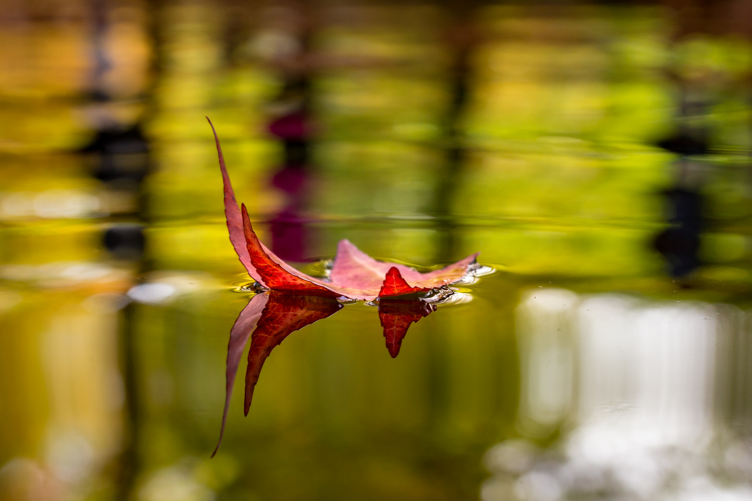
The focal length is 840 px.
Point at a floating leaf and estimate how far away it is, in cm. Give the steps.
Position in the image: (344, 266)
Edges: (229, 233), (457, 280)
Size in the image = sqrt((457 - 229)**2 + (280 - 233)**2) = 233 px
Real size ~ 8.5 cm
Distance = focal length * real size / size in the image = 840 * 8.5 / 233 = 30.6 cm
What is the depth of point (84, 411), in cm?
24.5
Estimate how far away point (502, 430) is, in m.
0.24
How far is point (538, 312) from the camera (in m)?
0.30
